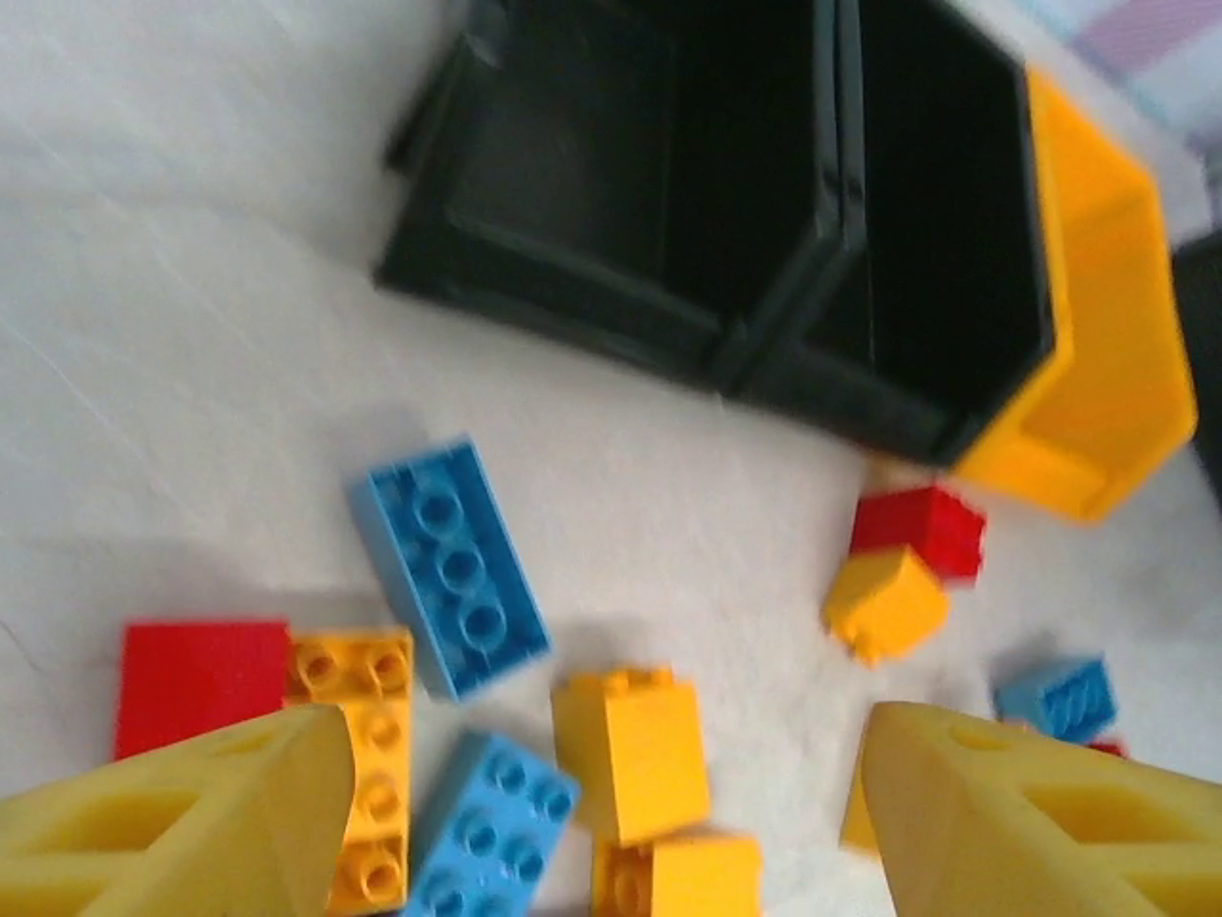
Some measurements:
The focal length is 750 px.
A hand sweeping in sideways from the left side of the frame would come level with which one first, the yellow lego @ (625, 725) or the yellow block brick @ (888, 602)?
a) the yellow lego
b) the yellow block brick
a

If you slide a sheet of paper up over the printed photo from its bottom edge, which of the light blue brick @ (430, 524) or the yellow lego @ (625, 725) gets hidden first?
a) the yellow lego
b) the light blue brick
a

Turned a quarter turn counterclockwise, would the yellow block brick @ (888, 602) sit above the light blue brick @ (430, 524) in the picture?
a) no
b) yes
b

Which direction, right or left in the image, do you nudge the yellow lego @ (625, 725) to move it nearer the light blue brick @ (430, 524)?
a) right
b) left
b

